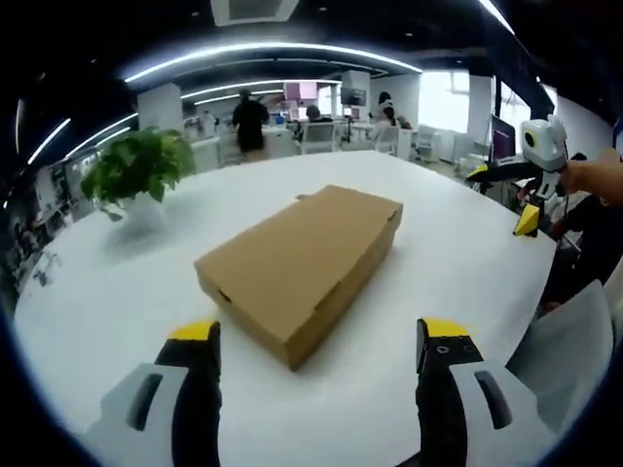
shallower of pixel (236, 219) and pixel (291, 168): pixel (236, 219)
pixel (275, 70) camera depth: 449.5 cm
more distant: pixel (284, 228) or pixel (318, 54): pixel (318, 54)
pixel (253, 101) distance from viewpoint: 224.5 cm
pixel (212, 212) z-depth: 52.9 cm
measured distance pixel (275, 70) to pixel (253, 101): 370.7 cm
